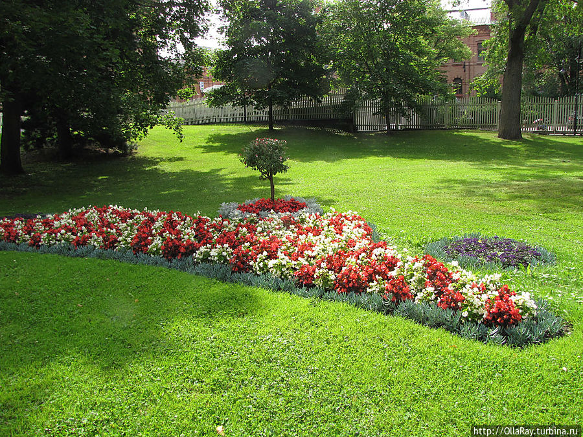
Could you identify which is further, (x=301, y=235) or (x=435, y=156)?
(x=435, y=156)

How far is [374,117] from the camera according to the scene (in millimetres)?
23641

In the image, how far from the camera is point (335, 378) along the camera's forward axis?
3131mm

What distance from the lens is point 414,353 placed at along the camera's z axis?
3396mm

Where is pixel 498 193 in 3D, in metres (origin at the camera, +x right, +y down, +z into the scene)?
(4.50, -0.53, 9.19)

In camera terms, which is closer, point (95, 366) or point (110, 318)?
point (95, 366)

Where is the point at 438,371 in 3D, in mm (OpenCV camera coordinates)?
(1101, 1147, 3174)

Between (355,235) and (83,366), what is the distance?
374cm

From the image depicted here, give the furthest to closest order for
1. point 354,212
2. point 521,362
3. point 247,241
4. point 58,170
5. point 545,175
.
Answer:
1. point 58,170
2. point 545,175
3. point 354,212
4. point 247,241
5. point 521,362

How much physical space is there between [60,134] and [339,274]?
15.7m

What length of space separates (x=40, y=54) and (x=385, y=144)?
14.0 meters

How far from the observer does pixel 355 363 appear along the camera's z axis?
3.29m

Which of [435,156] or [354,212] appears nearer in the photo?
[354,212]

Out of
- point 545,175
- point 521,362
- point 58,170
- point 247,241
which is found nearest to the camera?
point 521,362

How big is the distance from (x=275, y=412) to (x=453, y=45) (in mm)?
39446

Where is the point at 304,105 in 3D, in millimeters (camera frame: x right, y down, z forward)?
(785, -6659, 24984)

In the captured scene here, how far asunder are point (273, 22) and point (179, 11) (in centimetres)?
693

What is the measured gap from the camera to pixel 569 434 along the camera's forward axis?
258 centimetres

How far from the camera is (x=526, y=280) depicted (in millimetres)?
4801

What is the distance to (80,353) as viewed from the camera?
354 centimetres

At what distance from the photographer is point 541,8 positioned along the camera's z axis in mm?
16594

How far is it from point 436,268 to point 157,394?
9.72 feet

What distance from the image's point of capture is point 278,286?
4766mm
